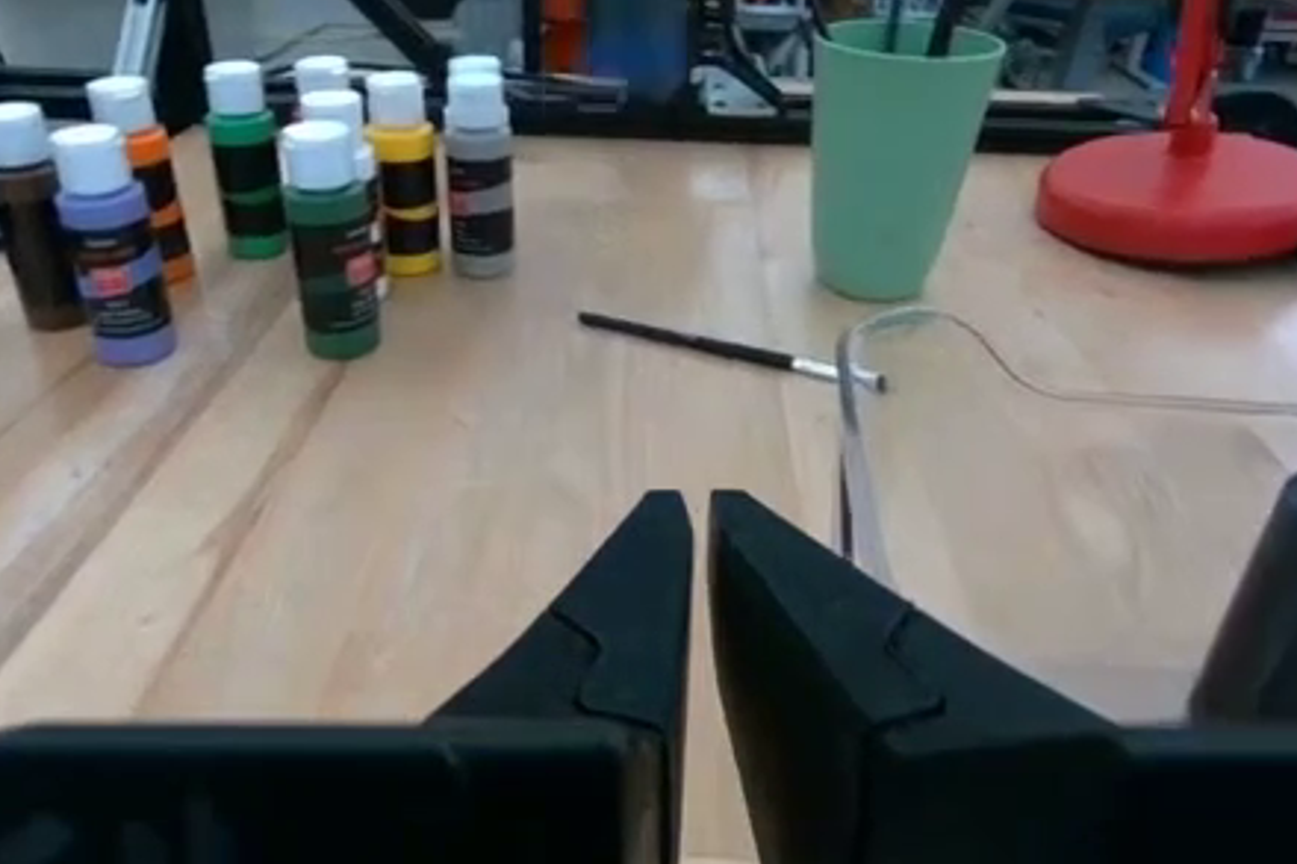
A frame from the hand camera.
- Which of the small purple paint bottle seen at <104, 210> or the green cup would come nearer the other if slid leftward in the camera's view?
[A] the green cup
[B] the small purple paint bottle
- A
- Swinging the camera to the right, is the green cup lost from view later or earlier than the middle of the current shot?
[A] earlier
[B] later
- B
